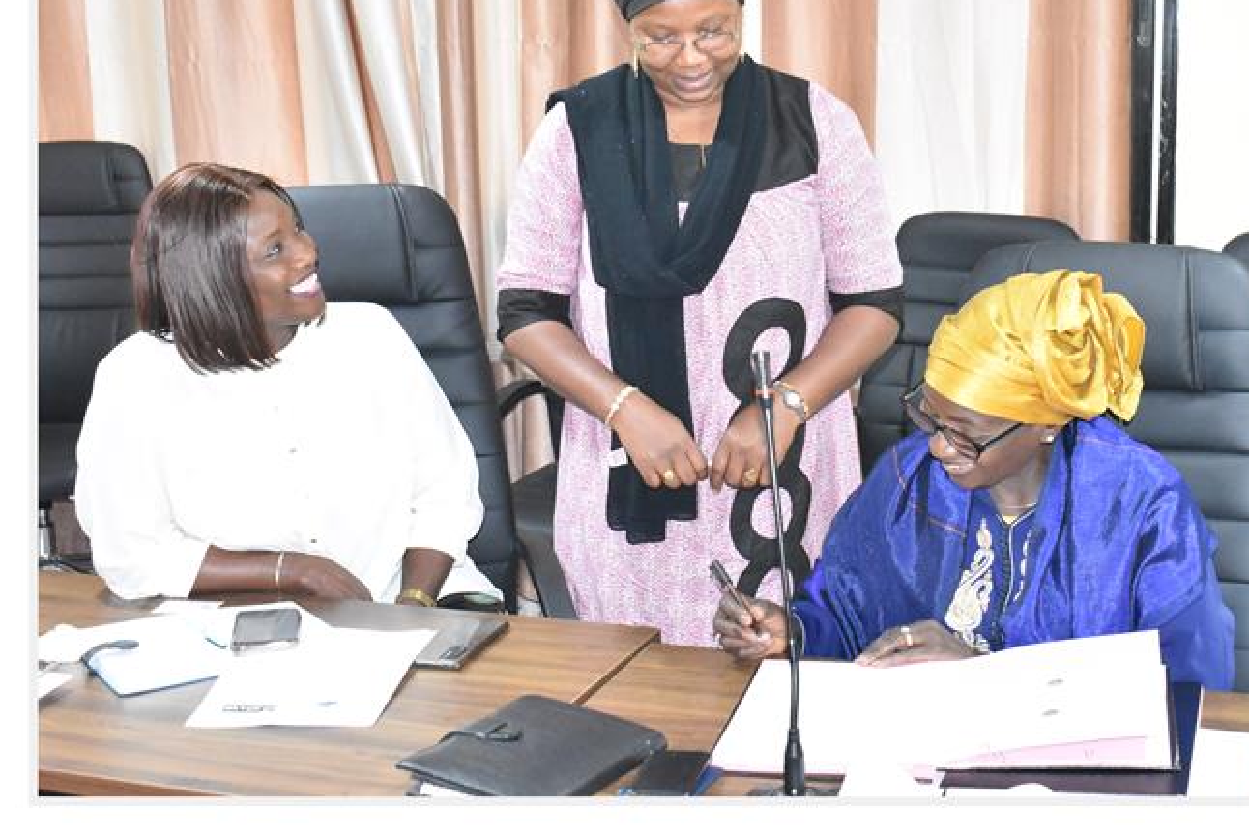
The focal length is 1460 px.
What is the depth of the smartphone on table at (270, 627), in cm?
171.3
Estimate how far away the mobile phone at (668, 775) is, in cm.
140.0
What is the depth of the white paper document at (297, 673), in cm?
160.5
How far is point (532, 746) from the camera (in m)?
1.407
